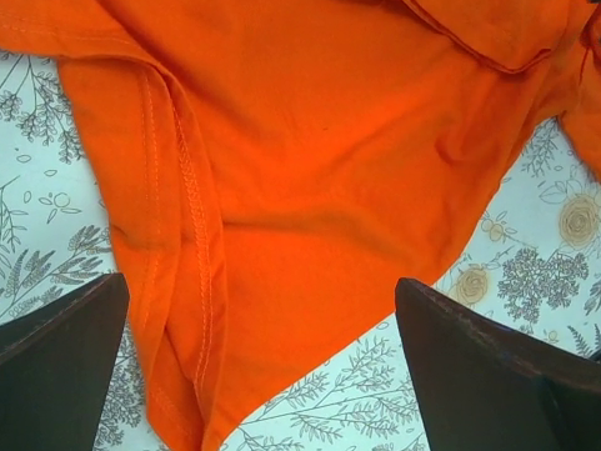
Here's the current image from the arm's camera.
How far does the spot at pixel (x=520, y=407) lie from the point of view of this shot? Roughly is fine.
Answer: 3 in
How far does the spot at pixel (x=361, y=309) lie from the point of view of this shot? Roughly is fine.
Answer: 13 in
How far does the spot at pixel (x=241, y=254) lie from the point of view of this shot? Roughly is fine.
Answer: 12 in
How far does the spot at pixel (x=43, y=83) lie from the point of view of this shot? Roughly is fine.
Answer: 10 in
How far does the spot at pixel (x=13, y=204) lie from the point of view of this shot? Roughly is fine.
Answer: 10 in
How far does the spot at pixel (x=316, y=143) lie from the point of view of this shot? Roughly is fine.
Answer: 12 in
